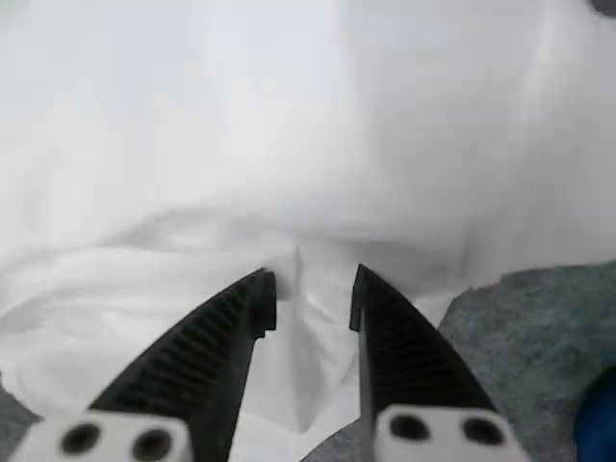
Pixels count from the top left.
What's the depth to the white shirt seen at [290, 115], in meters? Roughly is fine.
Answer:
About 0.11 meters.
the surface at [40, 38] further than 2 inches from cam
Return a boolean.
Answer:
True
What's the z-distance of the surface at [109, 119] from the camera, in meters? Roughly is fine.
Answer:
About 0.12 meters.
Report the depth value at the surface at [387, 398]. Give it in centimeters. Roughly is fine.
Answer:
About 8 centimeters.
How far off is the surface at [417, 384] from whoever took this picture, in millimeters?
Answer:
About 87 millimeters.
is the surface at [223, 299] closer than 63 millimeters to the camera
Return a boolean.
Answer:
False
